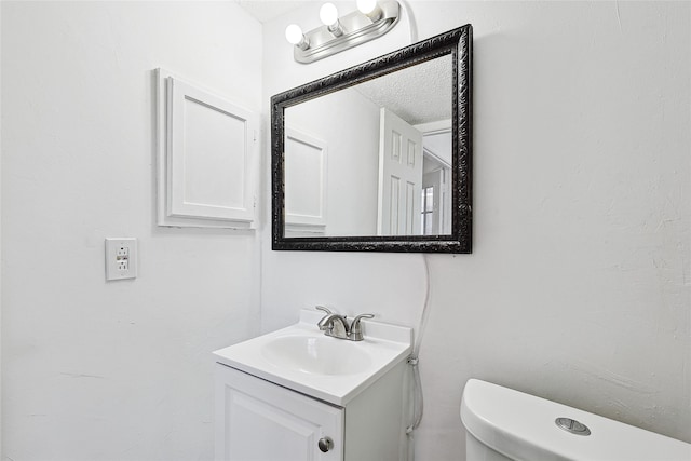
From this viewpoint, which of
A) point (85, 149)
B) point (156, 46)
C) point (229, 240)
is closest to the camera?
point (85, 149)

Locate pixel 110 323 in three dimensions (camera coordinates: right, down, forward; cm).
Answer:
(-73, 29, 97)

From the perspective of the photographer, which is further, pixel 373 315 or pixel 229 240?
pixel 229 240

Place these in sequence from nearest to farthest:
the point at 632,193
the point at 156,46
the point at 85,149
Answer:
the point at 632,193 → the point at 85,149 → the point at 156,46

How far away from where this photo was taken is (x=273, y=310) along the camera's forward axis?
1431mm

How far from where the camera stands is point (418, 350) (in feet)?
3.45

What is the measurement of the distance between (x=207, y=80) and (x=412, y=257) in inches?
41.2

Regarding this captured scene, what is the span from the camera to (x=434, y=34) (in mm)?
1031

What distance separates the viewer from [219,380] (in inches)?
38.4

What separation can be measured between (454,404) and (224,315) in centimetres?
93

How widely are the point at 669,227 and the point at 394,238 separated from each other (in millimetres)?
679

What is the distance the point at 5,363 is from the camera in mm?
784

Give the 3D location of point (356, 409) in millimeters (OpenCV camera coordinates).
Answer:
(29, 453, 795)

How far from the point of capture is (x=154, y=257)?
108cm

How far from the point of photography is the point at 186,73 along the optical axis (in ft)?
3.84

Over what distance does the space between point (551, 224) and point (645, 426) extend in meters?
0.51

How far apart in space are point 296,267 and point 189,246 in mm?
425

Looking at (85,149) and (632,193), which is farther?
(85,149)

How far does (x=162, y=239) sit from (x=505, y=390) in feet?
3.81

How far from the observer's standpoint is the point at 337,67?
4.10 feet

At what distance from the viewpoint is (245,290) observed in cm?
141

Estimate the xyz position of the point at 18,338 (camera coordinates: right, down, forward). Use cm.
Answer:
(-83, 28, 80)

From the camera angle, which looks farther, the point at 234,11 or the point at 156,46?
the point at 234,11
